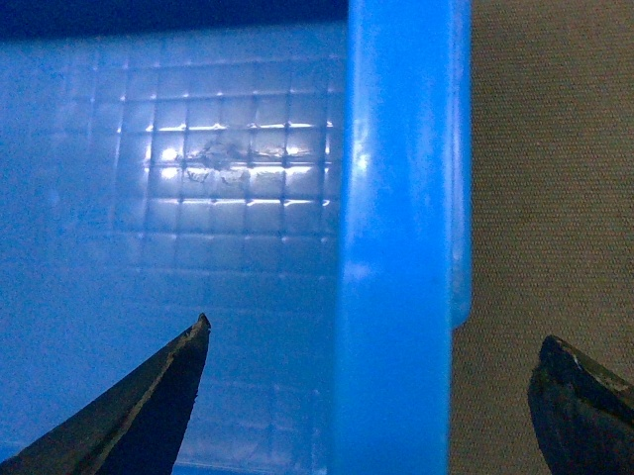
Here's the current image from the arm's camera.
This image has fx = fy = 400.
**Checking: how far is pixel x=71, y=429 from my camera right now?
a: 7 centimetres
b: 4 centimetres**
a: 7 centimetres

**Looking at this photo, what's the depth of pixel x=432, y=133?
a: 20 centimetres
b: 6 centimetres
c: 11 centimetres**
b: 6 centimetres

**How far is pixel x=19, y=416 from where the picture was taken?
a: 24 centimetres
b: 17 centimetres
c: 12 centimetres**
a: 24 centimetres

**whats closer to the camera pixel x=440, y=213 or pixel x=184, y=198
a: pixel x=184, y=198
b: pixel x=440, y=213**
b: pixel x=440, y=213

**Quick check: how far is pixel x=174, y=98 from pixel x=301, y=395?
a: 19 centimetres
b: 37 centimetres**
a: 19 centimetres

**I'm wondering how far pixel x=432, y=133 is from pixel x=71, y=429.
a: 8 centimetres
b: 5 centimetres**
a: 8 centimetres

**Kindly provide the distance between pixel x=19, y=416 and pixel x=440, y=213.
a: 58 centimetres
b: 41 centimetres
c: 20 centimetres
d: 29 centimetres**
d: 29 centimetres

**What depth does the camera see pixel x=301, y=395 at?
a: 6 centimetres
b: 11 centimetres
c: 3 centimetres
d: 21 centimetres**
d: 21 centimetres

